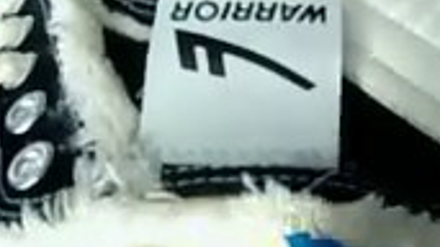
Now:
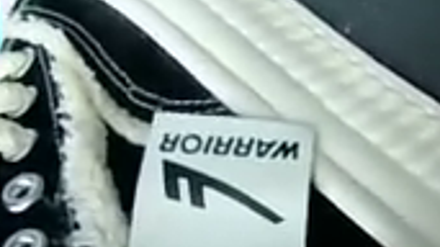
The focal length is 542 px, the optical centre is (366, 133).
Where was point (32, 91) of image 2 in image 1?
[28, 20]
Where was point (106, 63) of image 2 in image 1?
out of view
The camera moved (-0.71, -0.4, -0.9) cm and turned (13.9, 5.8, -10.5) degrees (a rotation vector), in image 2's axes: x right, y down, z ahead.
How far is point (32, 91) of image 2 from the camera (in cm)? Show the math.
Same point in image 1: (28, 20)
Lens distortion: too large to triangulate
Estimated depth ≈ 13.0 cm
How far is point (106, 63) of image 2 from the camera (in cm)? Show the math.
Same point in image 1: out of view, so can't triangulate
Estimated depth ≈ 12.9 cm
